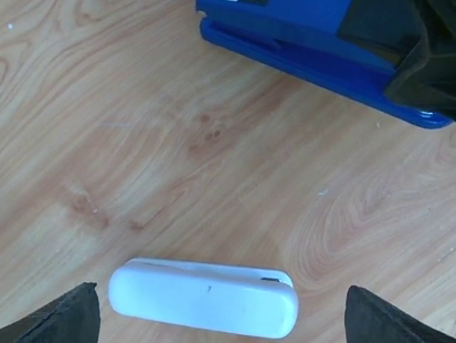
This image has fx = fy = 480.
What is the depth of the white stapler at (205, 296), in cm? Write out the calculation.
True span ≈ 10.5 cm
Endpoints: (107, 286), (298, 306)
Span in the image = √((298 - 107)² + (306 - 286)²) = 192 px
Distance = focal length · true span / span in the image = 480 · 10.5 / 192 = 26.2 cm
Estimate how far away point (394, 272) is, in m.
0.302
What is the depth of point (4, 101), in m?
0.288
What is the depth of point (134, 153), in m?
0.292
